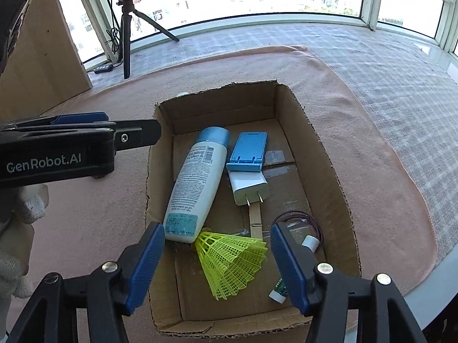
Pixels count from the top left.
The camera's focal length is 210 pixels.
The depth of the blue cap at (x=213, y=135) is 24.3 cm.
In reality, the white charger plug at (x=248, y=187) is 3.4 cm wide.
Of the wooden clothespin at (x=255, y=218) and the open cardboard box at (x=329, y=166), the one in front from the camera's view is the open cardboard box.
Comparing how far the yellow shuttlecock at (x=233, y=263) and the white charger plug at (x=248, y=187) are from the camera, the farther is the white charger plug.
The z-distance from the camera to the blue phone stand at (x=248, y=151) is 23.8 cm.
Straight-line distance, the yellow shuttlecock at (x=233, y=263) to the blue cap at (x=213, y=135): 14.3 cm.
